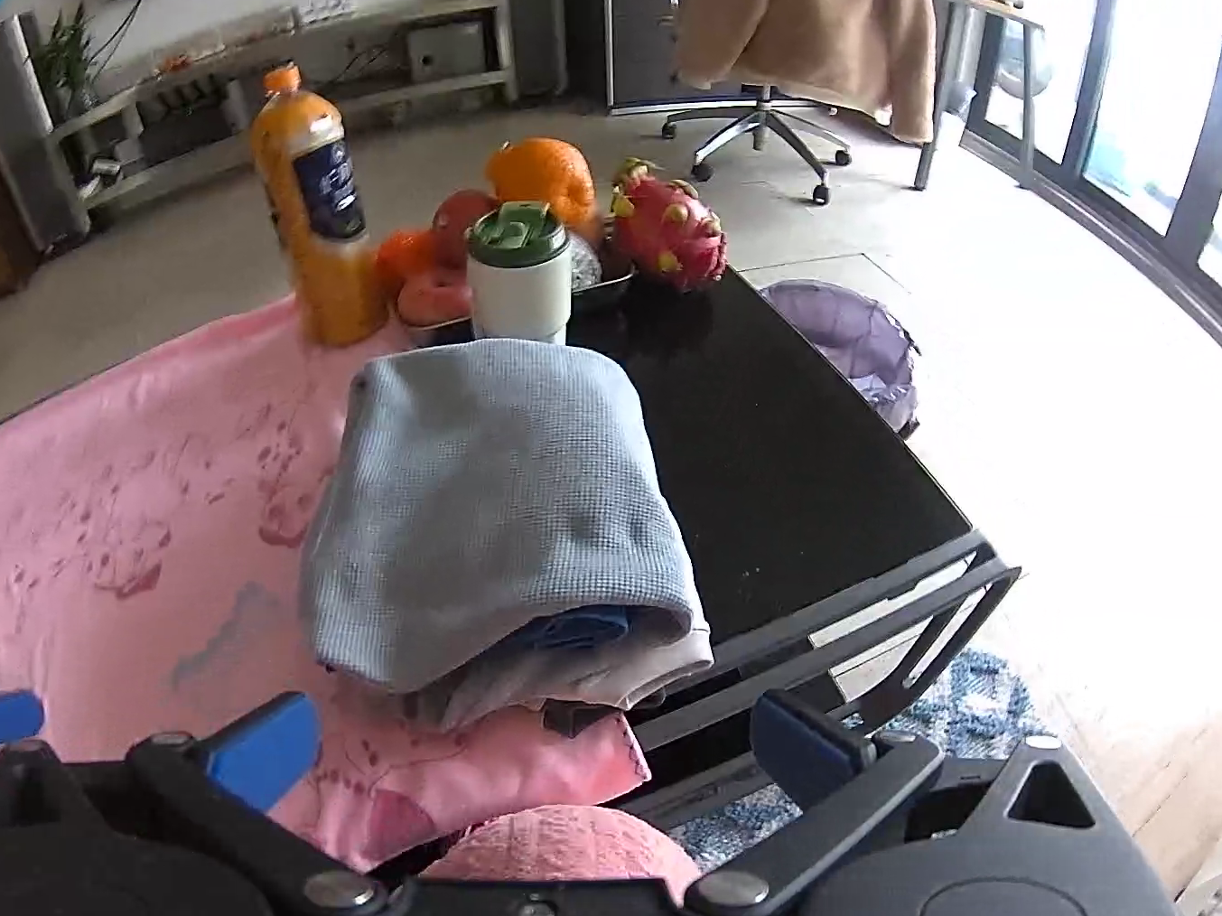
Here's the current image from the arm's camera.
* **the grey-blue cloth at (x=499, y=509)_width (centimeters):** 20.3
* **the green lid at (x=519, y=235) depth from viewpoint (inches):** 19.1
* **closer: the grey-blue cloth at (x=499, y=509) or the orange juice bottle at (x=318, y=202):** grey-blue cloth
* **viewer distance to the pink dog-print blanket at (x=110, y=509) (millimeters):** 535
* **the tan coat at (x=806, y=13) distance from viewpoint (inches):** 41.7
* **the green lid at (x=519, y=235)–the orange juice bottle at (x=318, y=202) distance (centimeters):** 19.1
